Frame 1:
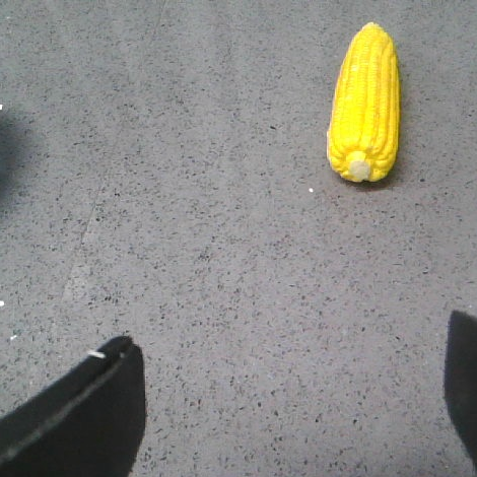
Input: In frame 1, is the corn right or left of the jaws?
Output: right
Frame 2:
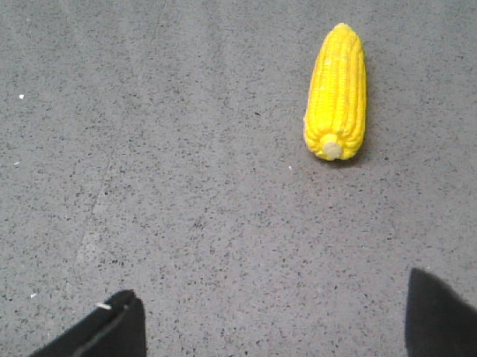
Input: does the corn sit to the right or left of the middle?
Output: right
